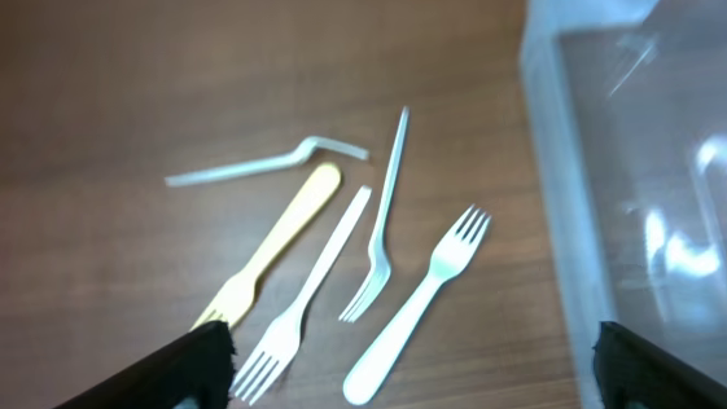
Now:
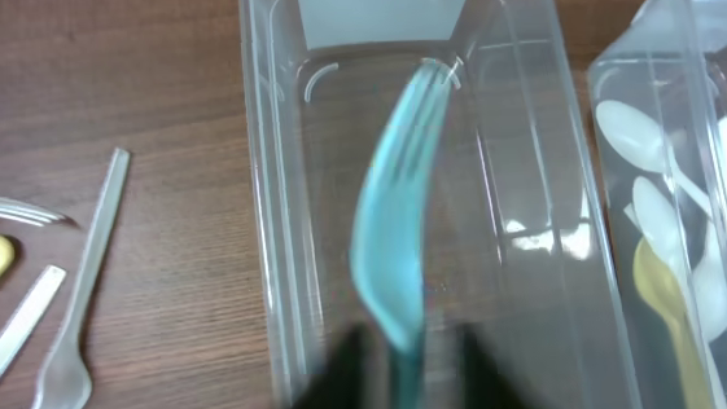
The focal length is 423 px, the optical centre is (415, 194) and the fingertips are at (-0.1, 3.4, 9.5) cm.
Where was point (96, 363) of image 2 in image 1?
[394, 256]
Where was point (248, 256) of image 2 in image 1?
[505, 188]
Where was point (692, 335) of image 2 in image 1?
out of view
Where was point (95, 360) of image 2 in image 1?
[393, 253]
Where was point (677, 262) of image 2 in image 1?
out of view
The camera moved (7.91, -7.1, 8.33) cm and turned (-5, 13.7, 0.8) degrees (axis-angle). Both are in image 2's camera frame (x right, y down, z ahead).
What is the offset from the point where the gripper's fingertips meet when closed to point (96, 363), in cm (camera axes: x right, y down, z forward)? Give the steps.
Match in image 1: (394, 256)
Lens distortion: small
Without the rotation = (394, 256) rotated by (5, -13.7, -0.8) degrees = (291, 221)
Shift in x = 291 - 96 = 195 px
Pixels from centre = 291 - 415 = -124 px
Depth = (focal length * move right - pixels from centre * move ahead) / shift = (423 * 7.91 - (-124) * 8.33) / 195 = (3345.93 - (-1032.92)) / 195 = 4378.85 / 195 = 22.5 cm
Right of the camera ~ -17.2 cm
Down from the camera ~ 9.2 cm
Offset = (right, down, depth) - fingertips = (-17.2, 9.2, 22.5) - (-0.1, 3.4, 9.5) = (-17.1, 5.8, 13.0) cm
Between the fingers? no
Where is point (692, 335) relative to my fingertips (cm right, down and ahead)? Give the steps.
Match in image 1: out of view, so can't triangulate
Depth ~ 25.9 cm
Right of the camera ~ 17.2 cm
Down from the camera ~ 8.8 cm
Offset = (right, down, depth) - fingertips = (17.2, 8.8, 25.9) - (-0.1, 3.4, 9.5) = (17.3, 5.4, 16.4) cm
Between the fingers? no
